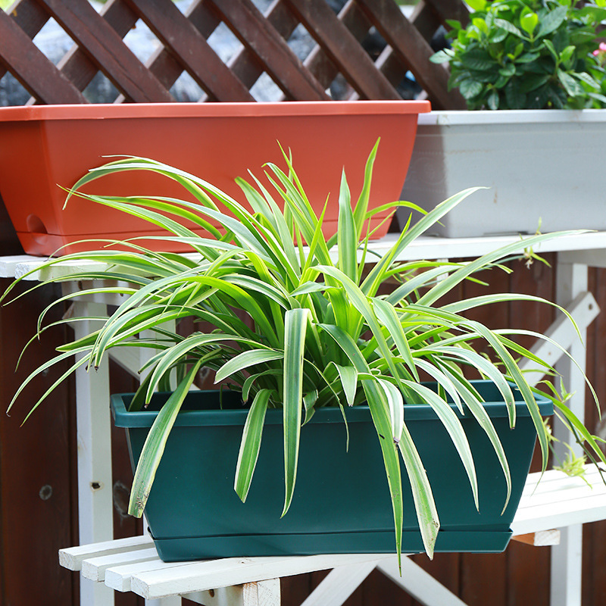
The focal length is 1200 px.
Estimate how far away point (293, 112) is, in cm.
141.2
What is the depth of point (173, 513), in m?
1.16
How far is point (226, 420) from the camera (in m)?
1.13
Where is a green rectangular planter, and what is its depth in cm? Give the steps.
Position in the image: (323, 482)
Endpoints: (132, 460), (523, 479)
Apparent span = √((523 - 132)² + (479 - 460)²) = 391 px
Actual span ≈ 38.0 cm
Distance = focal length · actual span / apparent span = 1200 · 38.0 / 391 = 116.6 cm
